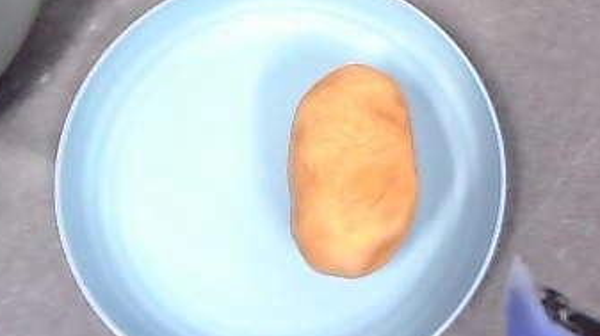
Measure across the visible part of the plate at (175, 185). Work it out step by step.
Actual span ≈ 19.9 cm
Edge pixels: (56, 184), (506, 184)
Apparent span = 506 − 56 = 450 px
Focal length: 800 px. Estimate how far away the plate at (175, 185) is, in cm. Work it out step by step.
Depth = focal length × actual span / apparent span = 800 × 19.9 / 450 = 35.4 cm
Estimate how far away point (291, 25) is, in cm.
39.5
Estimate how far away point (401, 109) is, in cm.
33.0
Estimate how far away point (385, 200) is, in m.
0.31
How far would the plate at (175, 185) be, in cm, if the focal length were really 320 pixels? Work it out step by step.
Depth = focal length × actual span / apparent span = 320 × 19.9 / 450 = 14.2 cm
